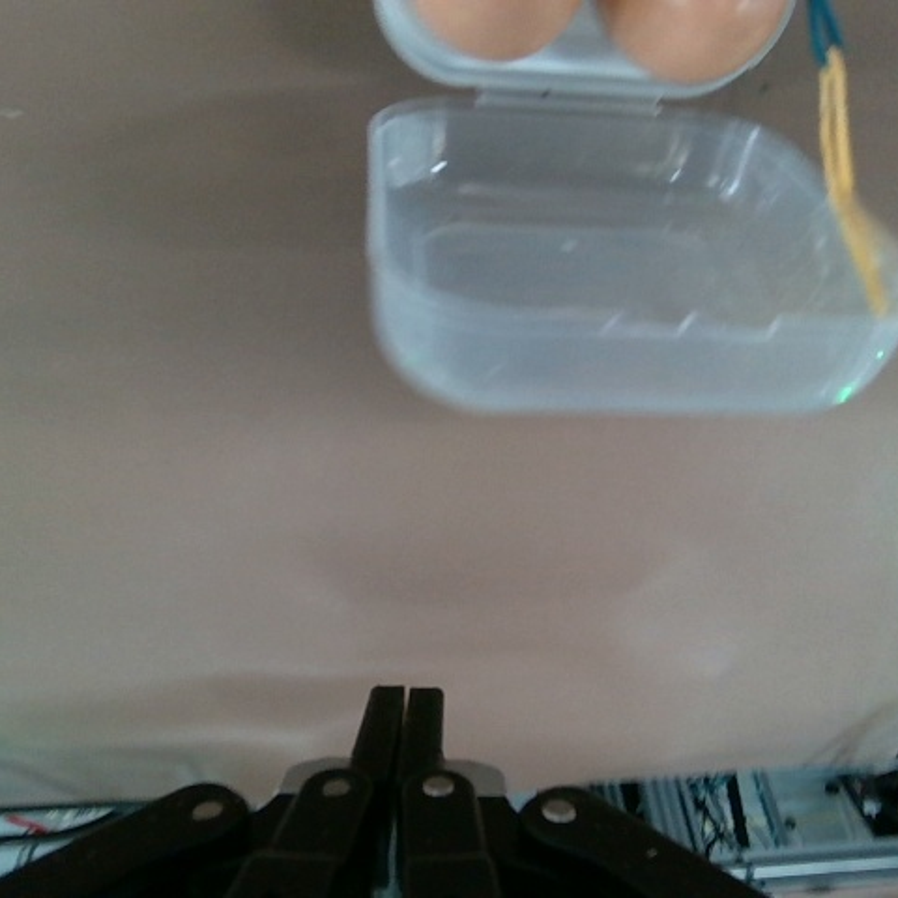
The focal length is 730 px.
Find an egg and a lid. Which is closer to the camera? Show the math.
Egg: at (691, 42), depth: about 16.2 cm
Lid: at (582, 64), depth: about 19.2 cm
Compare the depths: 16.2 < 19.2
Answer: egg
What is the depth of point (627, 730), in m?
0.639
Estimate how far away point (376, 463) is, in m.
0.344
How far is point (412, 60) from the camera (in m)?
0.188
